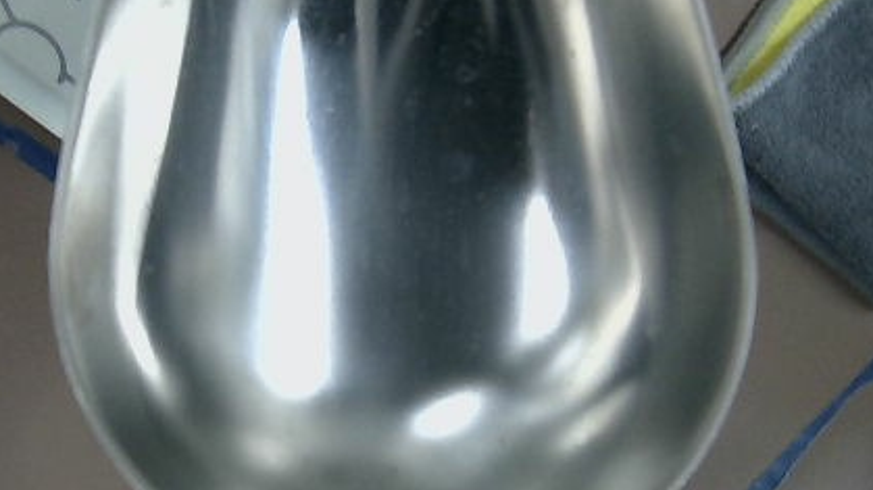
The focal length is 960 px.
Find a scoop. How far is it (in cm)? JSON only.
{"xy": [405, 257], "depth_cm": 13.9}
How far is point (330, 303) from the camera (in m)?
0.137
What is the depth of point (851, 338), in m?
0.401
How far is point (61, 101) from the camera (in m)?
0.348
